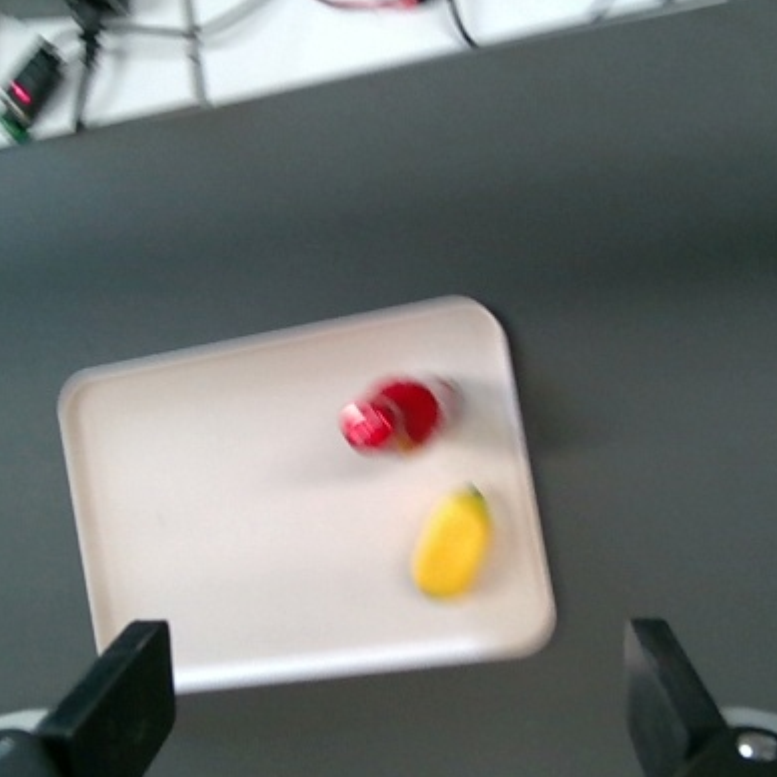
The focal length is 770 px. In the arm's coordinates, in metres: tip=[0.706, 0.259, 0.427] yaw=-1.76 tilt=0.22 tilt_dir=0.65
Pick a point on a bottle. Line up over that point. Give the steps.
Bottle: at (401, 413)
Going straight down, the gripper lands at: (525, 449)
Gap right in the picture ≈ -0.075 m
Gap up in the picture ≈ 0.031 m
Picture right, in the arm's axes = (cos(yaw), sin(yaw)) = (cos(-1.76), sin(-1.76)) = (-0.188, -0.982)
Picture up, in the arm's axes = (-sin(yaw), cos(yaw)) = (0.982, -0.188)
Move = gap right × picture right + gap up × picture up = -0.075 × (-0.188, -0.982) + 0.031 × (0.982, -0.188) = (0.045, 0.068) m
New position = tip + move = (0.706, 0.259) + (0.045, 0.068) = (0.751, 0.327) m
Distance to move = √(0.045² + 0.068²) = 0.082 m
Already lined up (within 0.02 m)? 0.082 ≥ 0.02, so no
